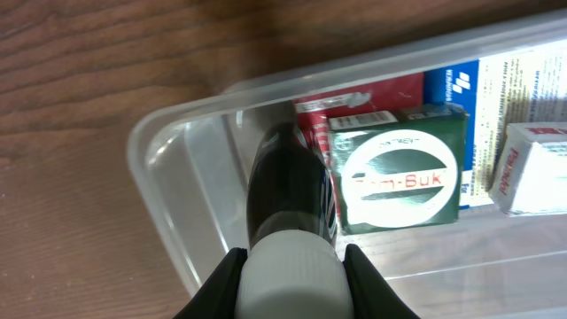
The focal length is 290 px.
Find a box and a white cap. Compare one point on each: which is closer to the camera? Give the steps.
Box: pixel (528, 191), depth ≈ 15.8 cm
White cap: pixel (294, 283), depth ≈ 6.8 cm
Comparison: 6.8 < 15.8
Answer: white cap
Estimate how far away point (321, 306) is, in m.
0.066
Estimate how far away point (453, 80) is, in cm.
15.4
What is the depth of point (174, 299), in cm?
26.8
